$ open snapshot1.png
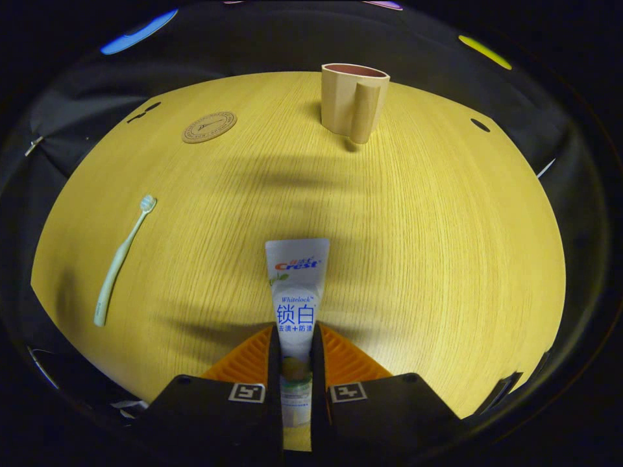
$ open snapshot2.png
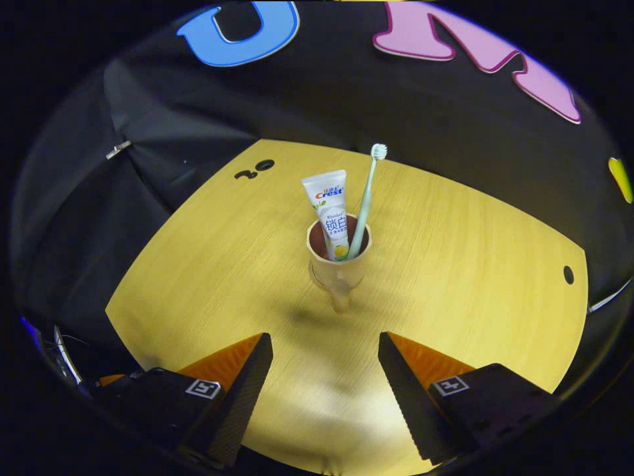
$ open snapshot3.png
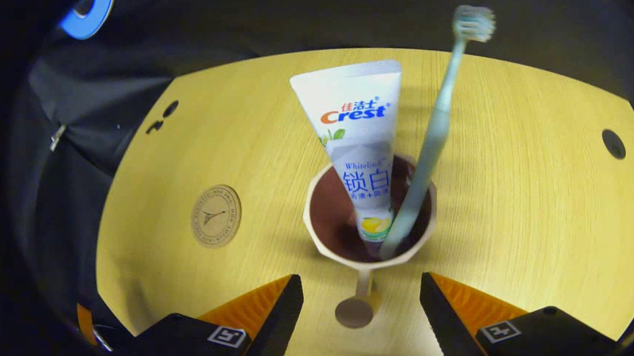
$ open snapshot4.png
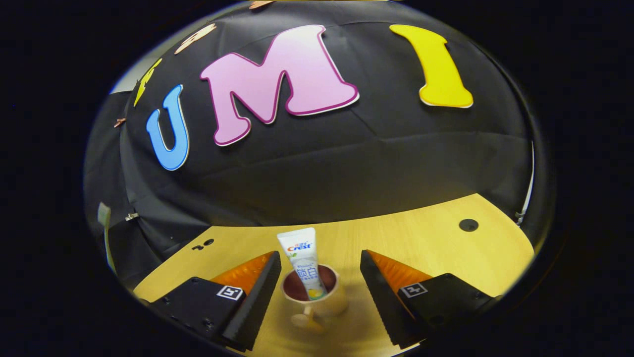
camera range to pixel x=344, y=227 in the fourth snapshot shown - 427 mm
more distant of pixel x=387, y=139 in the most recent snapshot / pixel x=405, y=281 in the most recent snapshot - pixel x=387, y=139 in the most recent snapshot
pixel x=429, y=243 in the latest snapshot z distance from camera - 248 mm
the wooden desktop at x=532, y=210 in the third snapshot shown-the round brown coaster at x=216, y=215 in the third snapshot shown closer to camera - the wooden desktop
